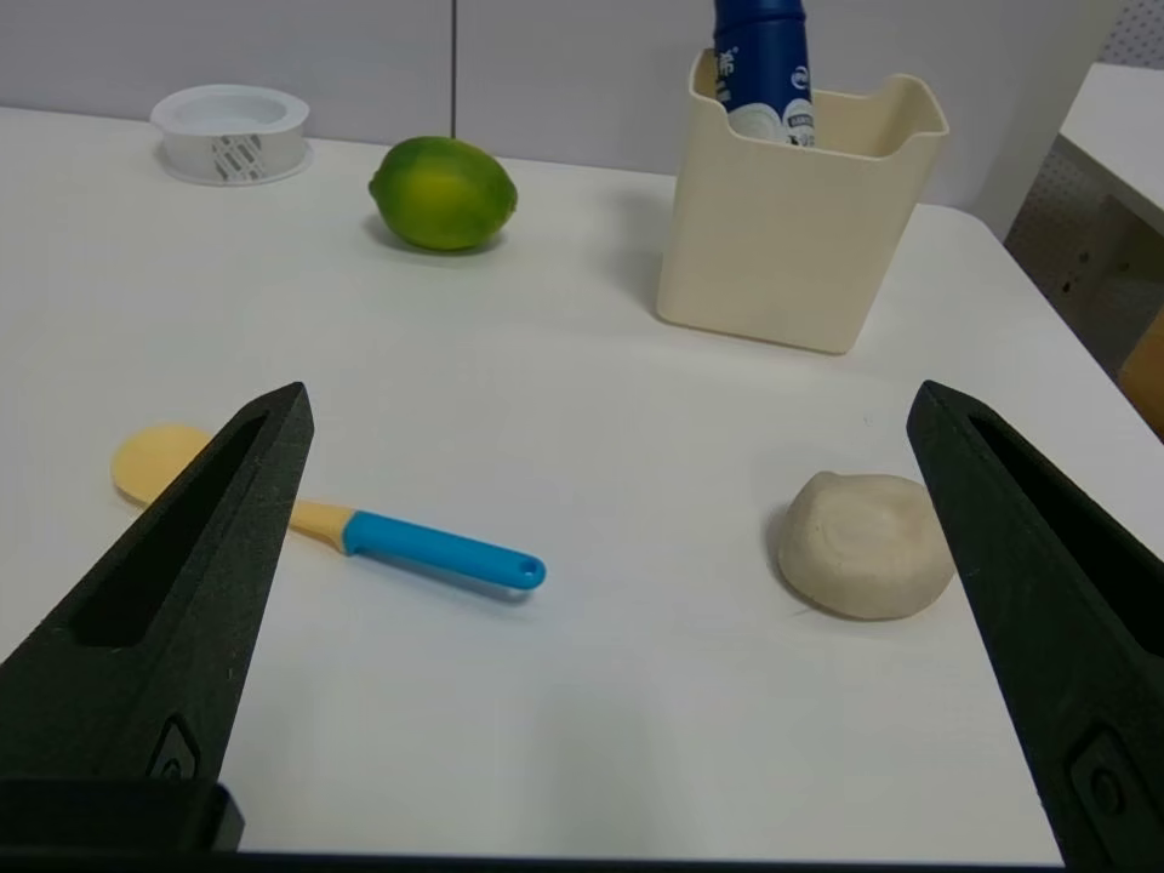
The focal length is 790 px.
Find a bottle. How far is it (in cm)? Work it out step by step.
Position in the image: (762, 40)
Opposite edges: (718, 75), (808, 71)
Size in pixels = sqrt((808 - 718)^2 + (75 - 71)^2) = 90 px
True size ≈ 4.3 cm
Depth = focal length * true size / size in pixels = 790 * 4.3 / 90 = 37.7 cm
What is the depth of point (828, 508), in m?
0.284
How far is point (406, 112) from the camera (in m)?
0.597
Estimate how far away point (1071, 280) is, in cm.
81.3
